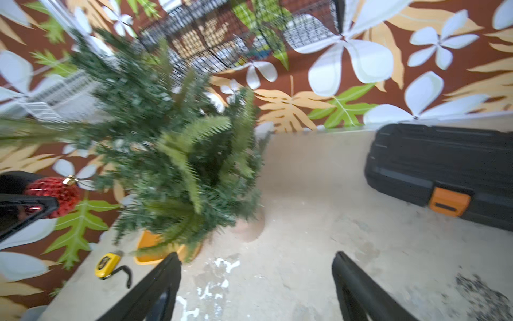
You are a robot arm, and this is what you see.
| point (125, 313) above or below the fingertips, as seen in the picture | below |
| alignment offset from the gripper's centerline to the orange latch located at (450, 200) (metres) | 0.294 to the right / 0.085 down |
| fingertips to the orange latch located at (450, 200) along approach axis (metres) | 0.157 |
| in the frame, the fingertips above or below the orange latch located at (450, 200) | below |
